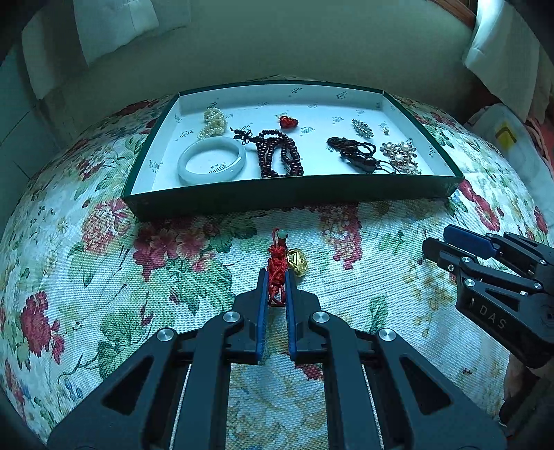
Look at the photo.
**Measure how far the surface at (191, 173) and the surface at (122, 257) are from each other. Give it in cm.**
9.7

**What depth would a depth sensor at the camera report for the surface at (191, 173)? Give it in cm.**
17.9

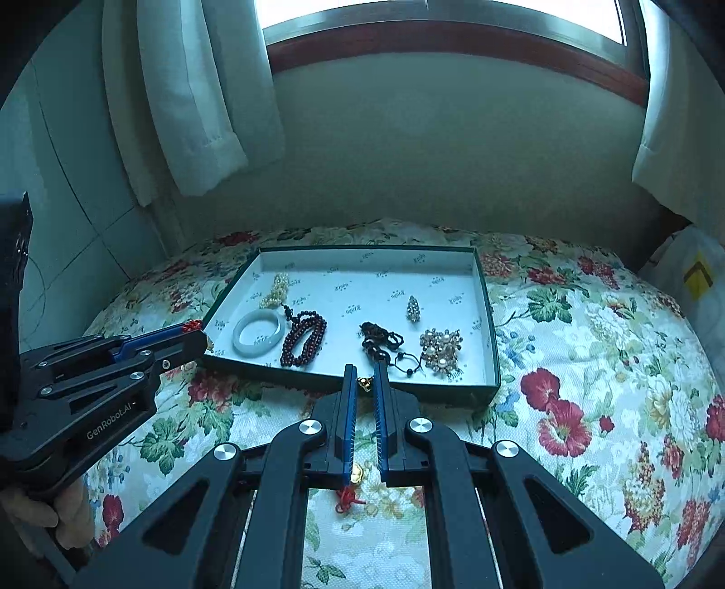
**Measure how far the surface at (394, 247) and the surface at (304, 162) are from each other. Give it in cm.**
31.2

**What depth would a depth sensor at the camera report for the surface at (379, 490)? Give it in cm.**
18.4

